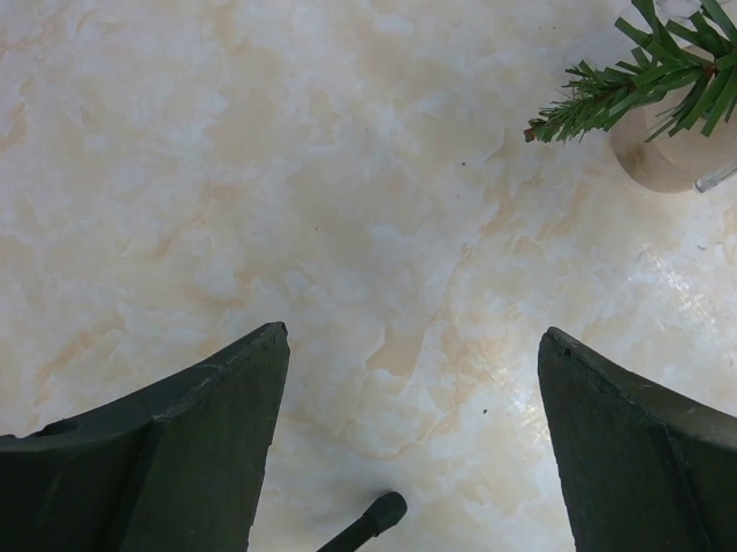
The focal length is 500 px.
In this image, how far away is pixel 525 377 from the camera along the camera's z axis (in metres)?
0.310

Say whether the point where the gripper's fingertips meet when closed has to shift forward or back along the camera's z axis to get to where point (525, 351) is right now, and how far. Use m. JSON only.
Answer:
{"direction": "forward", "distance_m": 0.161}

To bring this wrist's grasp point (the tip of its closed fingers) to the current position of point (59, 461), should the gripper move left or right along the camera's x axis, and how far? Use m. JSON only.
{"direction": "left", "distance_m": 0.047}

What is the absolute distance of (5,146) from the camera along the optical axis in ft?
1.160

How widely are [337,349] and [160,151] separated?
177 mm

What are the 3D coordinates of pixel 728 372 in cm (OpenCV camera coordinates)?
(22.7, 6.1, 29.4)

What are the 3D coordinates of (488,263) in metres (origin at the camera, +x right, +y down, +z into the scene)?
(0.077, -0.008, 0.314)

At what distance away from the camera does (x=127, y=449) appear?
0.234 feet

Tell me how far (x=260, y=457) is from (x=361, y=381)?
7.69 inches

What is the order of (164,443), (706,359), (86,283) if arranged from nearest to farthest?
(164,443) < (706,359) < (86,283)

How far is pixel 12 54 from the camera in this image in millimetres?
354

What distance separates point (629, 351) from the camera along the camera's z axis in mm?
302

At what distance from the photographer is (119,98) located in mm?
345

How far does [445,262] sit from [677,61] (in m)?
0.211

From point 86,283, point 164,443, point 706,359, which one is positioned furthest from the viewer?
point 86,283

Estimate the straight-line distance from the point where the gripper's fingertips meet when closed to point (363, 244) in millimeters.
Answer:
180

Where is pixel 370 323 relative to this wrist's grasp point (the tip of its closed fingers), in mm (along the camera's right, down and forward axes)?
(-10, 11, 174)

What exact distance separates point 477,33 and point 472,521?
315mm

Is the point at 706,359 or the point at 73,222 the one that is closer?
the point at 706,359

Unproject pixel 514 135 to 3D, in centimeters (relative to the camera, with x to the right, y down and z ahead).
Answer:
(9.4, -9.1, 31.3)

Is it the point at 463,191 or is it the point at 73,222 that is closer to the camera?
the point at 463,191

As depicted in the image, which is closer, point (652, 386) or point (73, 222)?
point (652, 386)

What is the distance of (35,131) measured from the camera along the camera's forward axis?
0.351 meters

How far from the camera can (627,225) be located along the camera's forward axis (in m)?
0.303

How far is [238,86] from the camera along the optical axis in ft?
1.099

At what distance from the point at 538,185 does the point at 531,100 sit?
0.181ft

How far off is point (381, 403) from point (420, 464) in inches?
1.83
